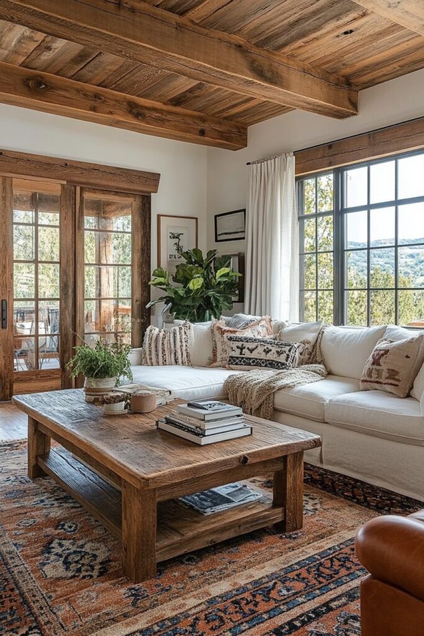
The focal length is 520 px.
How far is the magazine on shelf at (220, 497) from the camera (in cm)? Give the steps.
Edge pixels: (178, 500), (262, 494)
Actual size: about 38.5 cm
Size in the image = sqrt((262 - 178)^2 + (500 - 494)^2) = 84 px
Distance = focal length * actual size / size in the image = 520 * 38.5 / 84 = 238.3 cm
